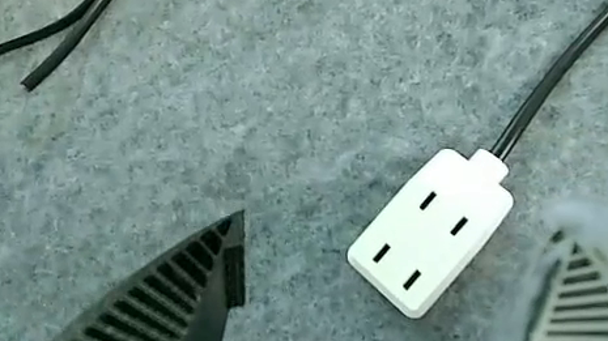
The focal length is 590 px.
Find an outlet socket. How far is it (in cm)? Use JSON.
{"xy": [429, 231], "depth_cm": 18.0}
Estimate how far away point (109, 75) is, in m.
0.245
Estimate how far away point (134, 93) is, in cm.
23.9
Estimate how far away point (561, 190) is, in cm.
19.1
